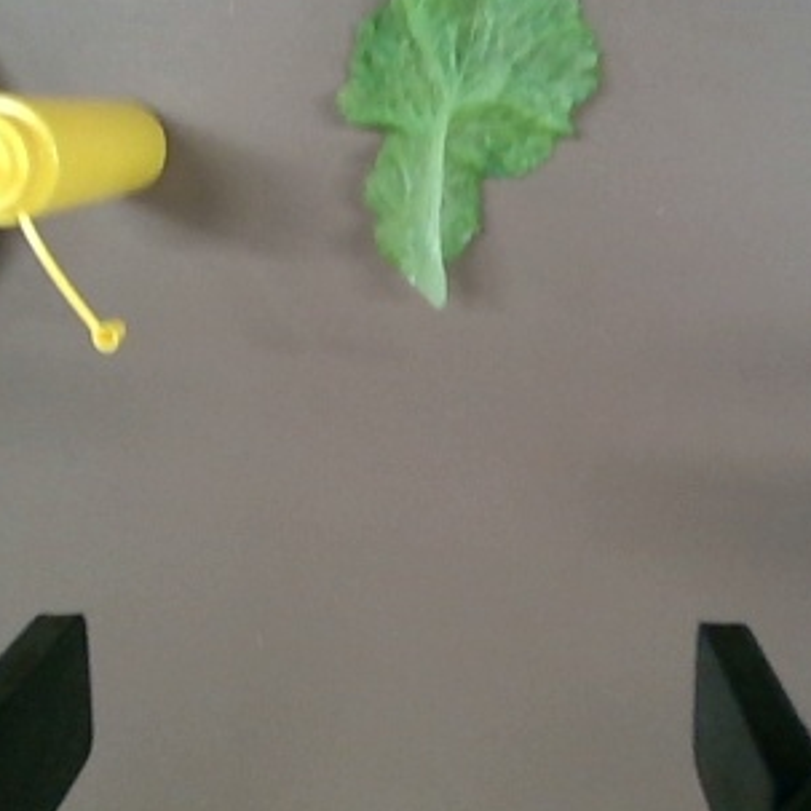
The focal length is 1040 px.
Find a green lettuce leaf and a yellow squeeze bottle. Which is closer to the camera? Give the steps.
Green lettuce leaf: at (477, 62), depth ≈ 49.6 cm
Yellow squeeze bottle: at (14, 159), depth ≈ 37.8 cm
Depths: 37.8 < 49.6
Closer to the camera: yellow squeeze bottle
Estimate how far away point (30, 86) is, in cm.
52.0
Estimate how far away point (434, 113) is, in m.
0.497
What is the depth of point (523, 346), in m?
0.535
